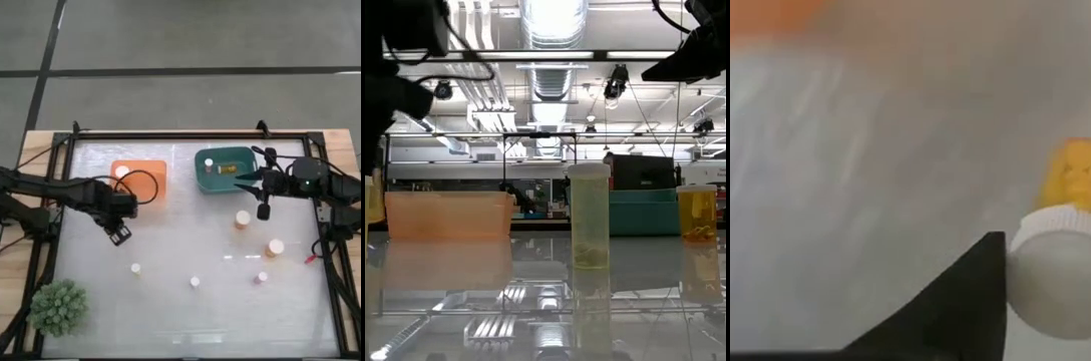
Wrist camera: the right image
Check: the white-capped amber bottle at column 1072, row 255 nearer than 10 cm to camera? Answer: yep
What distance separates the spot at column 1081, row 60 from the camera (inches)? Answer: 6.7 in
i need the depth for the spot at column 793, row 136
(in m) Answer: 0.209 m
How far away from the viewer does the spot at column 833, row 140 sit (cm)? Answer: 20.5 cm
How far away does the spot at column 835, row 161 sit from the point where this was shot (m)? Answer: 0.208 m
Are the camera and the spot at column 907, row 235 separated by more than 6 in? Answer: yep
